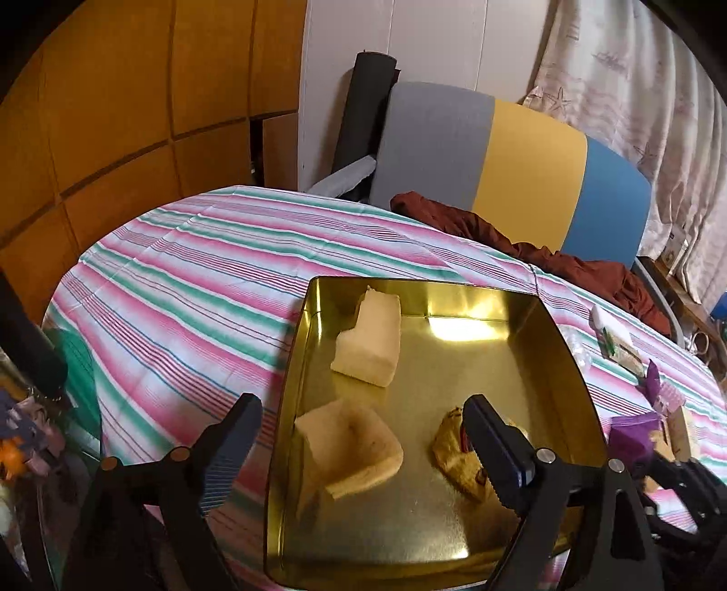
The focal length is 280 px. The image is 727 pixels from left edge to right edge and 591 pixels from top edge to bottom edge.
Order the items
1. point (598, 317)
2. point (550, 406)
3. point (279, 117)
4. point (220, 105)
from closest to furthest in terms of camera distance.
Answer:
1. point (550, 406)
2. point (598, 317)
3. point (220, 105)
4. point (279, 117)

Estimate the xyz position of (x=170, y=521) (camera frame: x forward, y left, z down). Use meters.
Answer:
(0.043, 0.048, 0.051)

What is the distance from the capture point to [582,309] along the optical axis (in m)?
0.380

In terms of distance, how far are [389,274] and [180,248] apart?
14.51 inches

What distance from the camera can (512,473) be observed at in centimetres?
6.7

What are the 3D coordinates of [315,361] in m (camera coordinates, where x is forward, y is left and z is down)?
(0.274, 0.046, 0.044)

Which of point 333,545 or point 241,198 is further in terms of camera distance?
point 241,198

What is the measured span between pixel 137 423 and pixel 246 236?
353mm

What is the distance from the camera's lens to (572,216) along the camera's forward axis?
0.750m

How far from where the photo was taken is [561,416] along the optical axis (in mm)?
230

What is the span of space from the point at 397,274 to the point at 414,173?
697 mm

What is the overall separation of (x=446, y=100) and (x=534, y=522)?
1100 millimetres

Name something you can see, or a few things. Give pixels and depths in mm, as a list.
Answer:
- pale cake block [370,343]: 237 mm
- gold tin tray [455,364]: 284 mm
- wrapped roll [458,449]: 182 mm

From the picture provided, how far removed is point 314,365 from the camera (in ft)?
0.891

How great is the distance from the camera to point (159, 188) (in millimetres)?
597

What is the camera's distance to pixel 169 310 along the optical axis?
1.004 feet

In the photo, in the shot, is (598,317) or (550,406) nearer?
(550,406)

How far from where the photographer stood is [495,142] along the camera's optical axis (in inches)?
29.02
